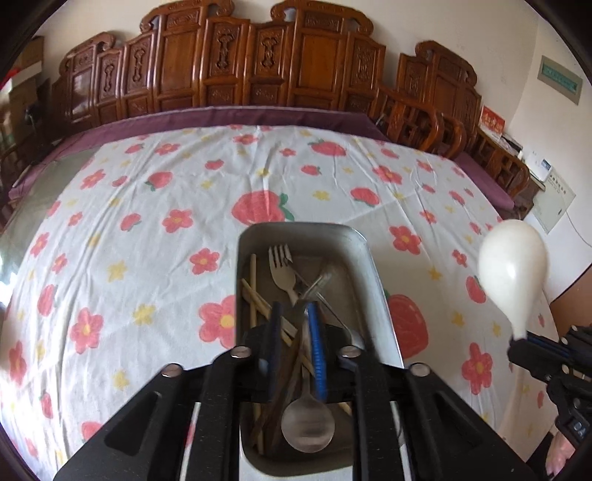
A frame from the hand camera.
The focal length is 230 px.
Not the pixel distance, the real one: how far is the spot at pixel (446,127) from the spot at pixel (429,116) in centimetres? 15.9
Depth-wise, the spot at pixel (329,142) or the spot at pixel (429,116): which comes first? spot at pixel (329,142)
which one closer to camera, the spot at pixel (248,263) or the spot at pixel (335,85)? spot at pixel (248,263)
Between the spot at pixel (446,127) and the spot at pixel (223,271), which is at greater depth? spot at pixel (446,127)
